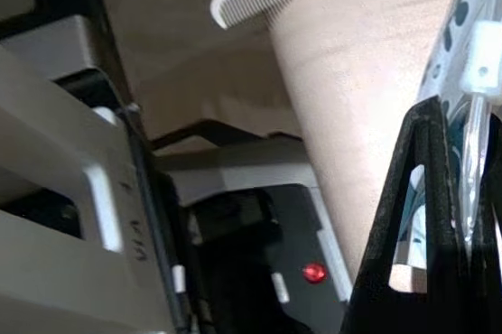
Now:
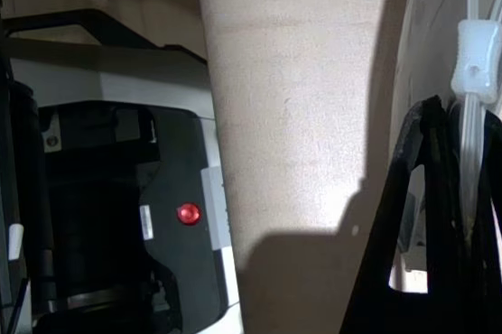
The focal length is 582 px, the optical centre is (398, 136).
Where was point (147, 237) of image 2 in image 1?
[283, 300]
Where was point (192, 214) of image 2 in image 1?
[317, 272]
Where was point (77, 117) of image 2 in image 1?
[208, 212]
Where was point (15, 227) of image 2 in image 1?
[177, 267]
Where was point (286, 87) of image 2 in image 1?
[346, 94]
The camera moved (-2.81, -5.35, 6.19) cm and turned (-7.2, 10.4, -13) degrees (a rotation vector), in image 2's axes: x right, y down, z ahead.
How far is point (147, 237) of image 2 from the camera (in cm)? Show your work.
Same point in image 1: (283, 300)
Lens distortion: small
Corrected for the turn = (283, 300) rotated by (7.2, -10.4, 13) degrees = (145, 188)
Disparity in y = 188 - 237 = -49 px
Pixels from centre = 188 - 136 = 52 px
Depth = (focal length * move down - pixels from centre * move ahead) / disparity = (582 * (-5.35) - 52 * 6.19) / (-49) = (-3113.7 - 321.88) / (-49) = -3435.58 / (-49) = 70.1 cm
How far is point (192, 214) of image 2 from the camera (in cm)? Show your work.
Same point in image 1: (317, 272)
Lens distortion: small
Corrected for the turn = (317, 272) rotated by (7.2, -10.4, 13) degrees = (187, 167)
Disparity in y = 167 - 214 = -47 px
Pixels from centre = 167 - 136 = 31 px
Depth = (focal length * move down - pixels from centre * move ahead) / disparity = (582 * (-5.35) - 31 * 6.19) / (-47) = (-3113.7 - 191.89) / (-47) = -3305.59 / (-47) = 70.3 cm
